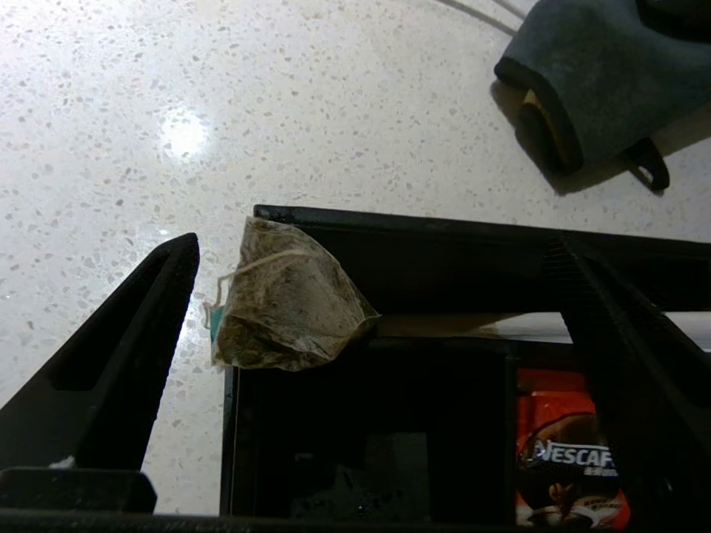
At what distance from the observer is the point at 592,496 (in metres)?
0.180

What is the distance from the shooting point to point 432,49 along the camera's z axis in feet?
0.989

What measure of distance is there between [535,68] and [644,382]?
232 millimetres

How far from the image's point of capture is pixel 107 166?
0.230m

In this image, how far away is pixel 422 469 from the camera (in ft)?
0.652

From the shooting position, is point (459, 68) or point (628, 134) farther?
point (459, 68)

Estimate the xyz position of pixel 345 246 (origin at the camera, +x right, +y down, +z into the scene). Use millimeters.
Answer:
(-3, -6, 147)

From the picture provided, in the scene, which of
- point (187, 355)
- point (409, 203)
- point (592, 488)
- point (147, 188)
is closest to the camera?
point (592, 488)

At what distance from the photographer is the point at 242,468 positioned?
5.01 inches

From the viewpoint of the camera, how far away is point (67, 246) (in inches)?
8.40

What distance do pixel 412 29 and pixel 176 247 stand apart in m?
0.258

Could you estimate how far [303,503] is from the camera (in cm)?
18.5

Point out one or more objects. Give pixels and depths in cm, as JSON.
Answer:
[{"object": "red Nescafe sachet", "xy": [563, 451], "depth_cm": 17.5}, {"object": "brown tea bag", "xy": [285, 306], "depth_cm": 11.8}, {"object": "grey oven glove", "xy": [601, 73], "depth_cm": 27.2}, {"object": "low black compartment box", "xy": [489, 244], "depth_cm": 15.1}]

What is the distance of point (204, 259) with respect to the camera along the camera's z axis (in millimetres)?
225

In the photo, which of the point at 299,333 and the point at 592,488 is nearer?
the point at 299,333

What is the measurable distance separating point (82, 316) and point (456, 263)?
162 millimetres

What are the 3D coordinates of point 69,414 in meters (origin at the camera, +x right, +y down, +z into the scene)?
(-0.041, 0.021, 0.067)

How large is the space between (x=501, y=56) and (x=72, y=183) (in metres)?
0.247
